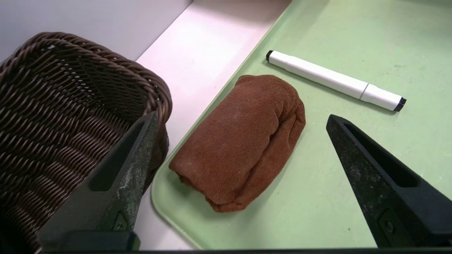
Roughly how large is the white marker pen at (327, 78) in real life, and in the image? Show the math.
Real span ~ 14.9 cm
Edge pixels: (266, 56), (403, 105)
Span in the image = sqrt((403 - 266)**2 + (105 - 56)**2) = 145 px
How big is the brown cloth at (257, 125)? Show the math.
Real span ~ 12.3 cm
Edge pixels: (202, 193), (291, 86)
Span in the image = sqrt((291 - 202)**2 + (193 - 86)**2) = 139 px
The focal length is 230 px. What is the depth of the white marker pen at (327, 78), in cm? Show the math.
Distance from the camera = focal length * real span / span in the image = 230 * 14.9 / 145 = 23.6 cm
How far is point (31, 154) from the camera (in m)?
0.264
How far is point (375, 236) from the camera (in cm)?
8.3
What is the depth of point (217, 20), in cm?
35.1
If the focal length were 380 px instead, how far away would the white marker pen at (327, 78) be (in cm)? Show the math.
Distance from the camera = focal length * real span / span in the image = 380 * 14.9 / 145 = 39.0 cm
